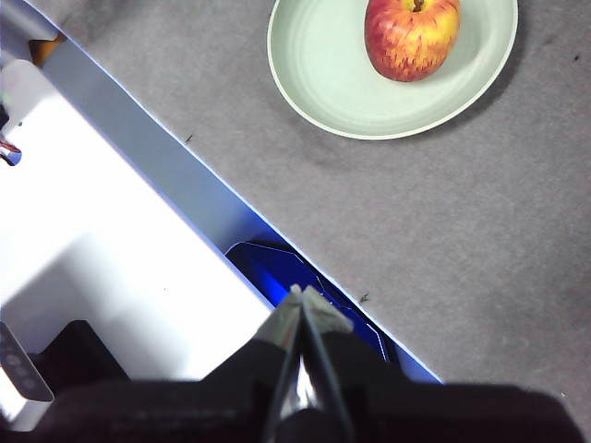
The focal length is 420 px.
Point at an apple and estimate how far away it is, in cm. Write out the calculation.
Location: (411, 34)
Opposite edges: (365, 41), (454, 41)
Size in pixels = 454 - 365 = 89 px
Real size: about 6.4 cm
Depth = focal length * real size / size in pixels = 420 * 6.4 / 89 = 30.2 cm
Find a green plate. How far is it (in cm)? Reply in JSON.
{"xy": [325, 76], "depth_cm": 37.3}
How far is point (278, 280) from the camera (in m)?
0.990
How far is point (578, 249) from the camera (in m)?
0.297
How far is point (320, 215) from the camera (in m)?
0.350
